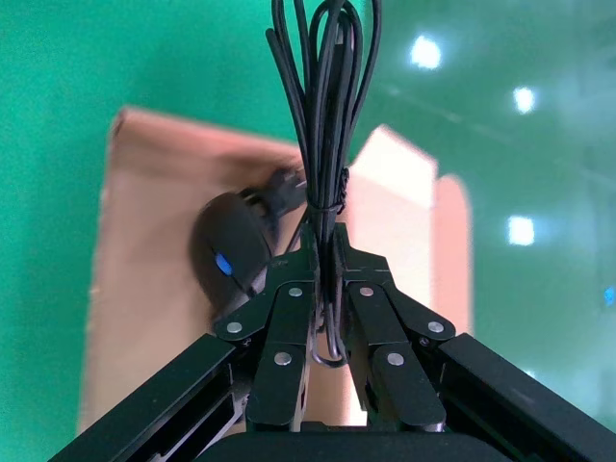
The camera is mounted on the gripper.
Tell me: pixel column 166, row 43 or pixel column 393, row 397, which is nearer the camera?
pixel column 393, row 397
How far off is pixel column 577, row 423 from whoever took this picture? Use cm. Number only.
7.6
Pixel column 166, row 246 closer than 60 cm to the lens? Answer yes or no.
Yes.
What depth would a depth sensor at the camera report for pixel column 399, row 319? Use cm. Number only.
10.7
